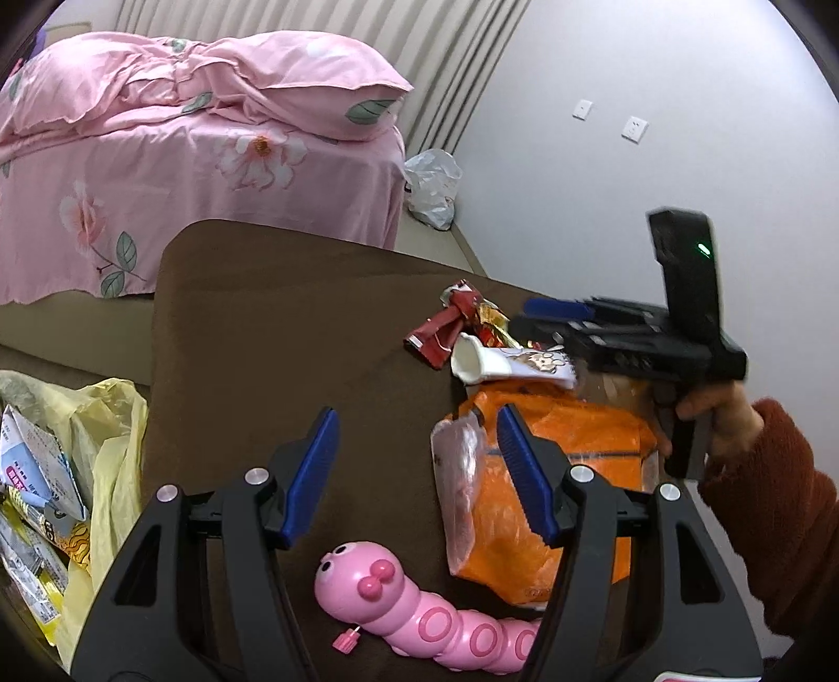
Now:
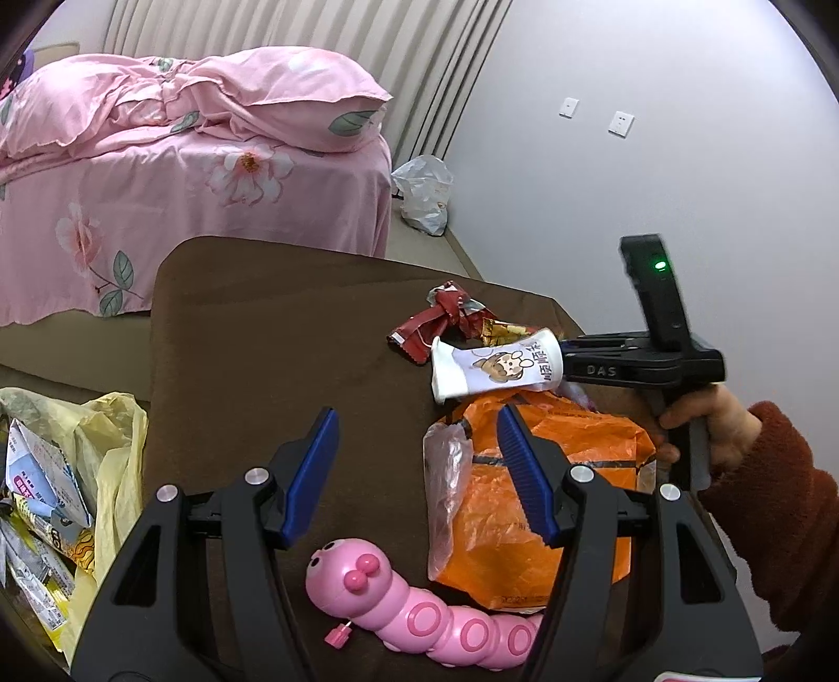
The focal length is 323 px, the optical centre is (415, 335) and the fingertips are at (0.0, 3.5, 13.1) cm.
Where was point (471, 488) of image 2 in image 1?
[485, 479]
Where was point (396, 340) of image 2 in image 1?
[414, 343]
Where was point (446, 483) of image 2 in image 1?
[463, 471]
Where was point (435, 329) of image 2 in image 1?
[451, 331]
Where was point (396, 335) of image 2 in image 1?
[414, 338]
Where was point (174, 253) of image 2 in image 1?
[180, 236]
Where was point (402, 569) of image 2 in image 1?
[413, 573]
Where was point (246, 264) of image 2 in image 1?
[255, 250]
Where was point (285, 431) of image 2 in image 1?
[292, 429]
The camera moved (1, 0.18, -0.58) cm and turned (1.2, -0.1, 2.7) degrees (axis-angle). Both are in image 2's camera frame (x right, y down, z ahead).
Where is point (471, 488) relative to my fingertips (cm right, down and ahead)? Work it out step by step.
Match in image 1: (485, 479)
Lens distortion: too large to triangulate
Depth ≈ 13.6 cm
Right of the camera ≈ 2.6 cm
Down from the camera ≈ 7.1 cm
From the fingertips = (right, down, depth) − fingertips = (2.6, 7.1, 13.6) − (0.0, 3.5, 13.1) = (2.6, 3.6, 0.5) cm
Would closing now pinch that exact spot? no
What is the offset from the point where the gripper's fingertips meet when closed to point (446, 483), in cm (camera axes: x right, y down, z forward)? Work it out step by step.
Match in image 1: (463, 471)
Lens distortion: too large to triangulate
Depth ≈ 13.9 cm
Right of the camera ≈ 1.4 cm
Down from the camera ≈ 6.9 cm
From the fingertips = (right, down, depth) − fingertips = (1.4, 6.9, 13.9) − (0.0, 3.5, 13.1) = (1.4, 3.4, 0.8) cm
Would closing now pinch that exact spot? no
